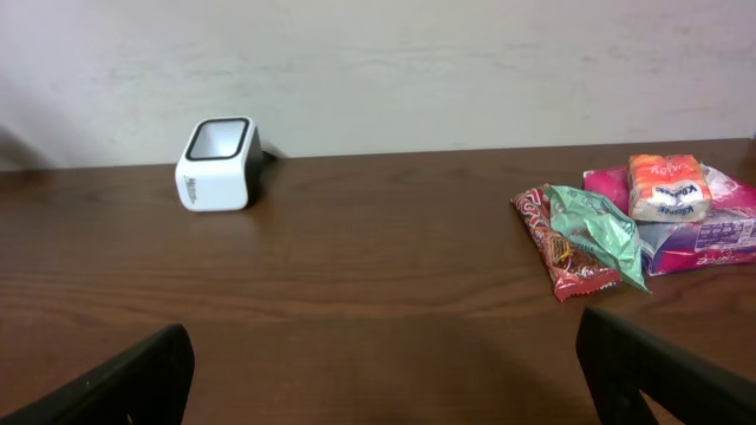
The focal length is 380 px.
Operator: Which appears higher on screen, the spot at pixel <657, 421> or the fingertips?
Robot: the fingertips
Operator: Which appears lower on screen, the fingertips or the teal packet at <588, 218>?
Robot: the fingertips
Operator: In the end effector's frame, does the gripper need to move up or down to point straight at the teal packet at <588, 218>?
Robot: down
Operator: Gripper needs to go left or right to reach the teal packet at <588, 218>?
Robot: right
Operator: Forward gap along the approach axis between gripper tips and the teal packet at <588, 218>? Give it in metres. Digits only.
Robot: 0.240
